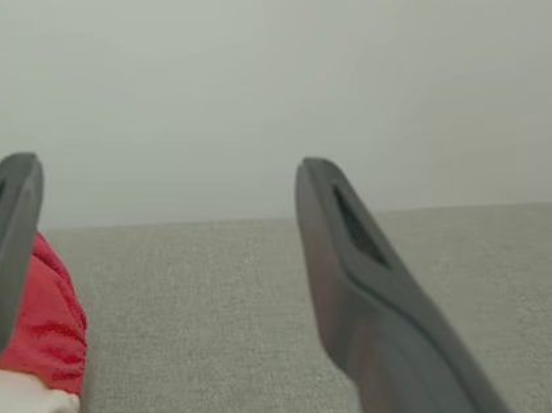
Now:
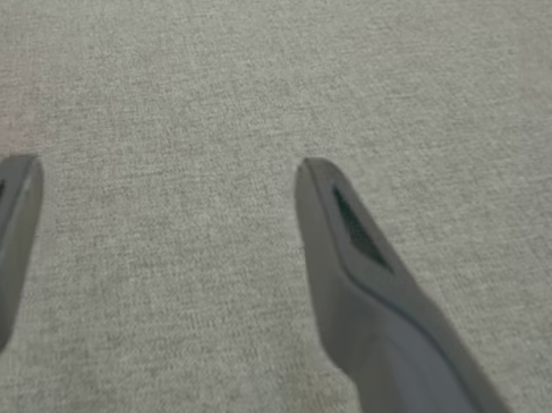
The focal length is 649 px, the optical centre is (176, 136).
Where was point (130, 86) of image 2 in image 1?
out of view
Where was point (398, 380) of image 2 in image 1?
on the gripper
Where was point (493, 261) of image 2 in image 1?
out of view
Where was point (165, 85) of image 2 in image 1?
out of view
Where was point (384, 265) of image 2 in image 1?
on the gripper
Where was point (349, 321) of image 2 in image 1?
on the gripper
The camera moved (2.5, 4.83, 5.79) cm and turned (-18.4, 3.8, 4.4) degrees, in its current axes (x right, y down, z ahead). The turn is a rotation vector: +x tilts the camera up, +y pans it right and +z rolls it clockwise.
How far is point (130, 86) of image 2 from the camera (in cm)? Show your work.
In image 1: out of view, so can't triangulate
Estimated depth ≈ 23.9 cm
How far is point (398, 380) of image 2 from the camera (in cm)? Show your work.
In image 1: it moves with the camera, so can't triangulate
Estimated depth ≈ 7.3 cm
